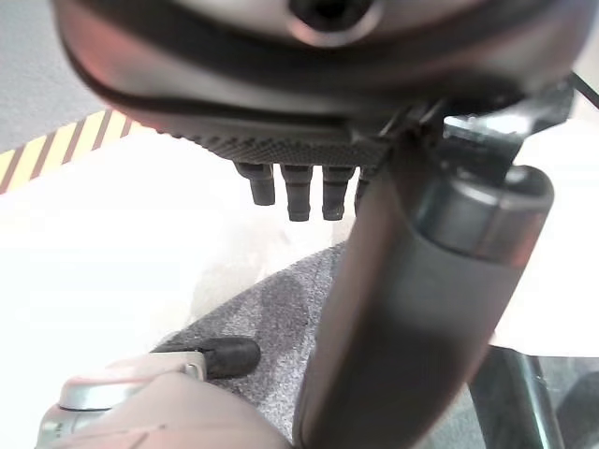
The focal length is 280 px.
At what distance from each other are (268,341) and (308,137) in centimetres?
57.3

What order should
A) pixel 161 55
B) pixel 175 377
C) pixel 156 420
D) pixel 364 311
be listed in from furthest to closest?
pixel 175 377 > pixel 156 420 > pixel 364 311 > pixel 161 55

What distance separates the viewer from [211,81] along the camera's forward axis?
2.39 inches

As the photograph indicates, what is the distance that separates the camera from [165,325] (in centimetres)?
56.2

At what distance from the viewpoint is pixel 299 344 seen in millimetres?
592

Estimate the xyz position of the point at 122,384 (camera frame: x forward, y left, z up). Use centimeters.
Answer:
(22.1, 15.0, -11.6)

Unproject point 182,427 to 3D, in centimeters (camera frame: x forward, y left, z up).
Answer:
(12.3, 5.7, -8.3)

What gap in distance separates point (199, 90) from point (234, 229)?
0.608m

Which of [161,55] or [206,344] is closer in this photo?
[161,55]

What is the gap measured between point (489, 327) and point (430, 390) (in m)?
0.031

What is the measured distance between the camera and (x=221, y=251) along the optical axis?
627mm

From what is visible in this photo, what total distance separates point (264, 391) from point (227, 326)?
0.474 ft

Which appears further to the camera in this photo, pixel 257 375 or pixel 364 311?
pixel 257 375

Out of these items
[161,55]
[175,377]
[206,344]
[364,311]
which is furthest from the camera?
[206,344]

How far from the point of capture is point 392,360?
0.324 ft

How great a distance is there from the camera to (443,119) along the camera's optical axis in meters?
0.064

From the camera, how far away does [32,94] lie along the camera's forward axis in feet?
2.086

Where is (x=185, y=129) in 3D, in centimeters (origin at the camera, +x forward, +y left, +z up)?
(7.4, 3.4, 2.8)

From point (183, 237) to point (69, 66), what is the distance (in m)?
0.515

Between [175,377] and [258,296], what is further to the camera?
[258,296]

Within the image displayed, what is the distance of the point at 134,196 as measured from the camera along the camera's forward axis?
0.621 metres

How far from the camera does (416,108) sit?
0.209ft

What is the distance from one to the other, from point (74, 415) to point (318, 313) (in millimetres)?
457
